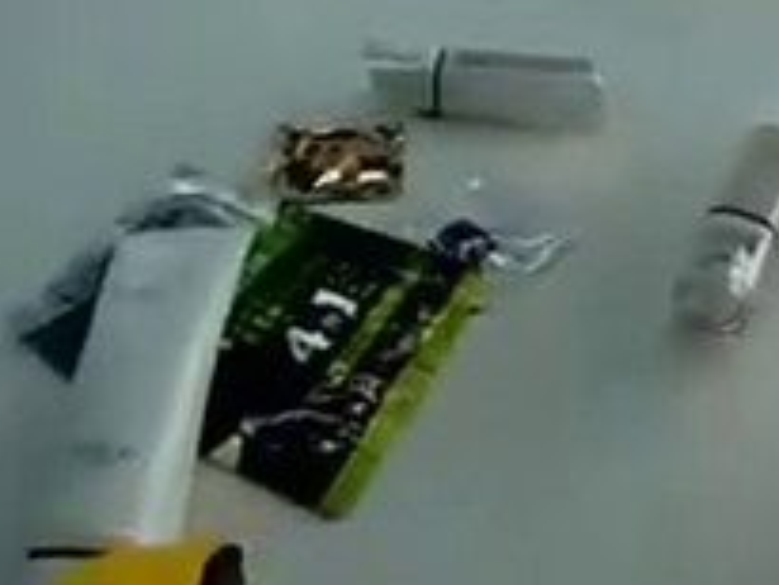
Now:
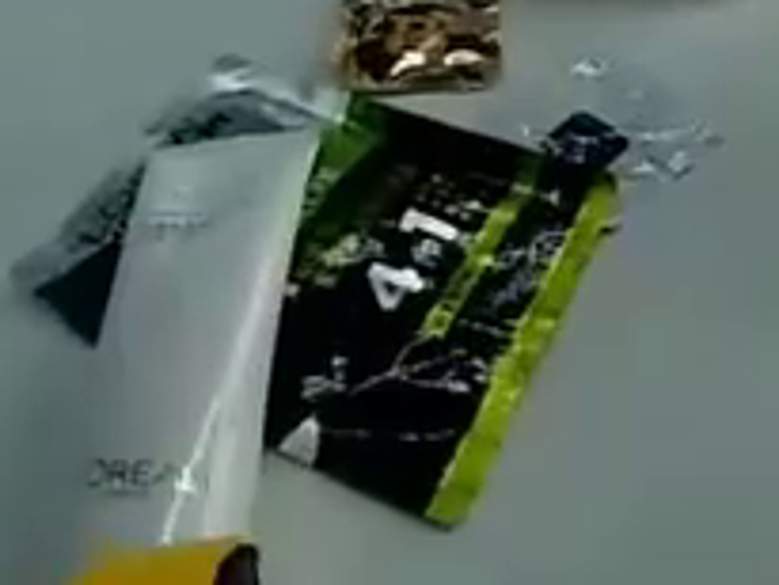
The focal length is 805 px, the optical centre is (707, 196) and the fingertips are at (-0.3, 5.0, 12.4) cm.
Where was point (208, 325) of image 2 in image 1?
[160, 369]
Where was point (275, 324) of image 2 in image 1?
[211, 370]
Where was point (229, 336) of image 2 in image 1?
[176, 377]
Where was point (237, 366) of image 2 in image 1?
[181, 400]
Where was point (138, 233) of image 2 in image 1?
[108, 300]
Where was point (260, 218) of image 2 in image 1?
[204, 291]
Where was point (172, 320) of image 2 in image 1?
[133, 365]
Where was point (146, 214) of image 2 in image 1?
[114, 286]
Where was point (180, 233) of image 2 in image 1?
[140, 301]
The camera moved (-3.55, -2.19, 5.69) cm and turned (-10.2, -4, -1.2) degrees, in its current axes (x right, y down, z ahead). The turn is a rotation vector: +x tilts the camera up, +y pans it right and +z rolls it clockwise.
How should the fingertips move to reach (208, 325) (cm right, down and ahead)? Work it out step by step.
Same point in image 1: (160, 369)
Lens distortion: too large to triangulate
Depth by eye ≈ 16.4 cm
Right of the camera ≈ -11.9 cm
Down from the camera ≈ 3.1 cm
From the fingertips = (right, down, depth) - fingertips = (-11.9, 3.1, 16.4) - (-0.3, 5.0, 12.4) = (-11.6, -1.9, 4.0) cm
Between the fingers? no
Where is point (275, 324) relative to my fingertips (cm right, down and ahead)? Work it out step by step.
Same point in image 1: (211, 370)
Lens distortion: too large to triangulate
Depth by eye ≈ 18.1 cm
Right of the camera ≈ -10.9 cm
Down from the camera ≈ 3.2 cm
From the fingertips = (right, down, depth) - fingertips = (-10.9, 3.2, 18.1) - (-0.3, 5.0, 12.4) = (-10.6, -1.8, 5.7) cm
Between the fingers? no
